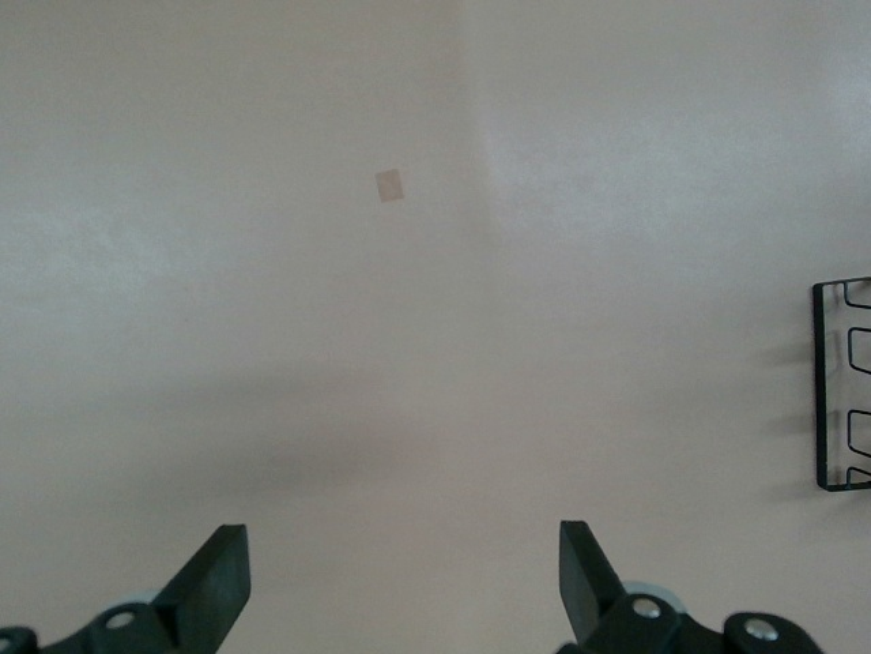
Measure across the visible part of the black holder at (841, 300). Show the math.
True size ≈ 23.0 cm
Edge pixels: (841, 279), (841, 489)
Size in pixels = 489 − 279 = 210 px
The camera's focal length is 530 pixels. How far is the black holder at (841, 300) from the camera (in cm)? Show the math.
Depth = focal length × true size ÷ size in pixels = 530 × 23.0 ÷ 210 = 58.0 cm
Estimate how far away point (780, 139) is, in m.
0.535
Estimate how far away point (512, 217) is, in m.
0.541
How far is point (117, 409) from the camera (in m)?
0.558
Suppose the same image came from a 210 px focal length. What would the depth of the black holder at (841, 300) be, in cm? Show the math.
Depth = focal length × true size ÷ size in pixels = 210 × 23.0 ÷ 210 = 23.0 cm
